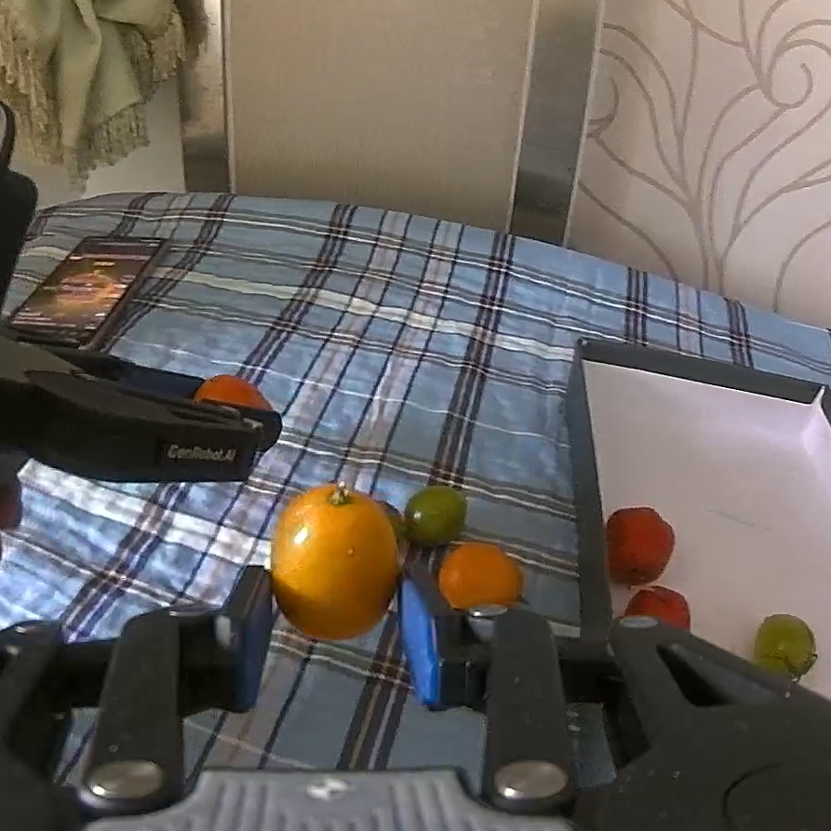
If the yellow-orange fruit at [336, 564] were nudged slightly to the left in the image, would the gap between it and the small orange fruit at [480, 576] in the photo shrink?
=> no
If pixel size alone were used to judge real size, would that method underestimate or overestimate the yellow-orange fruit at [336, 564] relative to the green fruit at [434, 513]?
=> overestimate
